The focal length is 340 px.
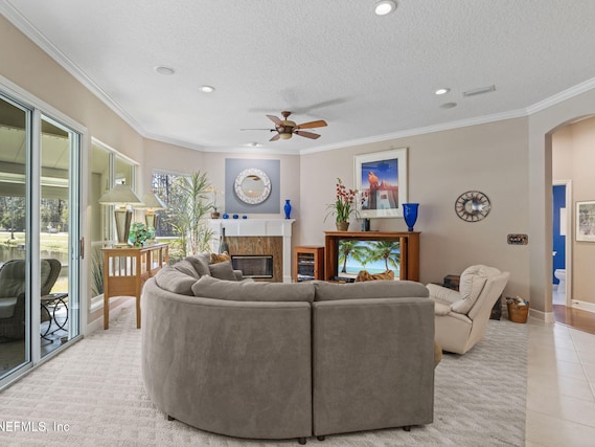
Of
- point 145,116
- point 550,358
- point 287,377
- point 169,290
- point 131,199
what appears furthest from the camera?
point 145,116

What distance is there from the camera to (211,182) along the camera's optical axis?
7.00 metres

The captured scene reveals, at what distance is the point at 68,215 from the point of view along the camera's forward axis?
11.7 feet

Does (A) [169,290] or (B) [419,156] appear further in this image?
(B) [419,156]

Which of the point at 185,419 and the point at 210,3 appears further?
the point at 210,3

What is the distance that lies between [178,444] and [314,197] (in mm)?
5554

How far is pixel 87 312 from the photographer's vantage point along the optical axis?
12.5 ft

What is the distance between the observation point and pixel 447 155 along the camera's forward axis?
553 centimetres

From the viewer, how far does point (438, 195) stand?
18.4 ft

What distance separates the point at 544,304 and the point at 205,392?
4.65m

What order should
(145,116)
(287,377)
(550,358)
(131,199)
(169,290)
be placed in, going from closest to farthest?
1. (287,377)
2. (169,290)
3. (550,358)
4. (131,199)
5. (145,116)

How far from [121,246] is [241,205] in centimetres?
316

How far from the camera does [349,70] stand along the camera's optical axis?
3582 millimetres

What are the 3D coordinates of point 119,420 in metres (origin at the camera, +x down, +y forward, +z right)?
(1.29, 2.20, -1.17)

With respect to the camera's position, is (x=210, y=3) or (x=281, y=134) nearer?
(x=210, y=3)

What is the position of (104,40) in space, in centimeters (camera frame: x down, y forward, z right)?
(-161, 294, -170)

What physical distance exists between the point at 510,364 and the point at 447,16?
3057 mm

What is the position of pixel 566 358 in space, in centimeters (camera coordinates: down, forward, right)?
(132, 340, 263)

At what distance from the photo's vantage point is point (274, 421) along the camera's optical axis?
195 centimetres

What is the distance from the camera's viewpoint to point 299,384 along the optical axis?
195cm

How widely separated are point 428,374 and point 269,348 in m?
1.00

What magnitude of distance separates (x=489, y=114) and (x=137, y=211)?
575 centimetres

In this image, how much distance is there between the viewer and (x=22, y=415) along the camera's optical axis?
2.23 m
